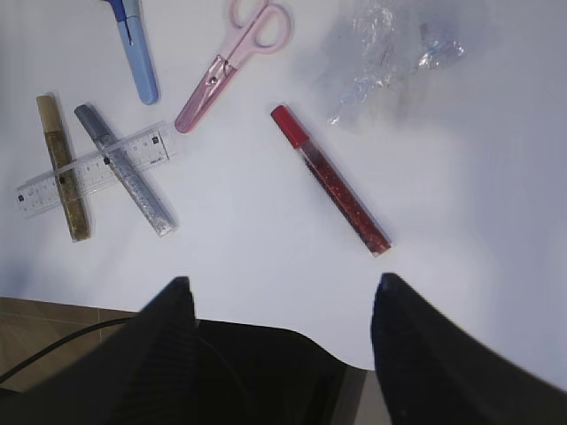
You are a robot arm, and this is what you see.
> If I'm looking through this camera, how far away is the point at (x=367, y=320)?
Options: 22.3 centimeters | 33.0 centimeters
33.0 centimeters
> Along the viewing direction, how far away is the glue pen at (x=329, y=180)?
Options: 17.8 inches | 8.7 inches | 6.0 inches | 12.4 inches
12.4 inches
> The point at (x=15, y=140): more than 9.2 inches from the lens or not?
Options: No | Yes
Yes
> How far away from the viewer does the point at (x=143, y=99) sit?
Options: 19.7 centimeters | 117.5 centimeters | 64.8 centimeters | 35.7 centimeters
35.7 centimeters
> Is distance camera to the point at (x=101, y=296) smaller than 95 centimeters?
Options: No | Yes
Yes
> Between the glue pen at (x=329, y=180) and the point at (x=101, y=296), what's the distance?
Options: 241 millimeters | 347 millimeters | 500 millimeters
241 millimeters
